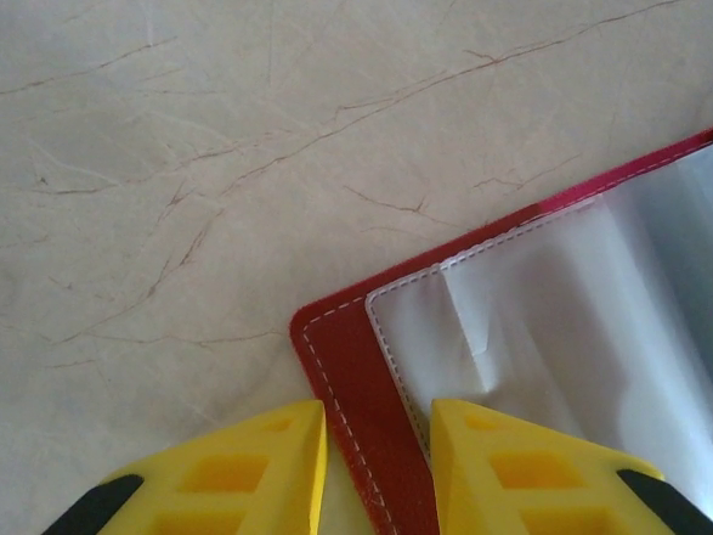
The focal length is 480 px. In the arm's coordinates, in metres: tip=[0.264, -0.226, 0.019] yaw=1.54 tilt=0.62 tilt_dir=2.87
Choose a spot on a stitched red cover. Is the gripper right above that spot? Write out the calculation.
Stitched red cover: pixel (332, 333)
Going straight down, the gripper lands at: (373, 421)
Offset right in the image ≈ -0.008 m
Offset up in the image ≈ 0.018 m
Image right, in the arm's axes = (cos(yaw), sin(yaw)) = (cos(1.54), sin(1.54)) = (0.031, 1.000)
Image up, in the arm's axes = (-sin(yaw), cos(yaw)) = (-1.000, 0.031)
Move = offset right × image right + offset up × image up = -0.008 × (0.031, 1.000) + 0.018 × (-1.000, 0.031) = (-0.018, -0.007) m
New position = tip + move = (0.264, -0.226) + (-0.018, -0.007) = (0.246, -0.233) m
Length of the move = √((-0.018)² + (-0.007)²) = 0.019 m
Lined up (within 0.02 m)? 0.019 < 0.02, so yes
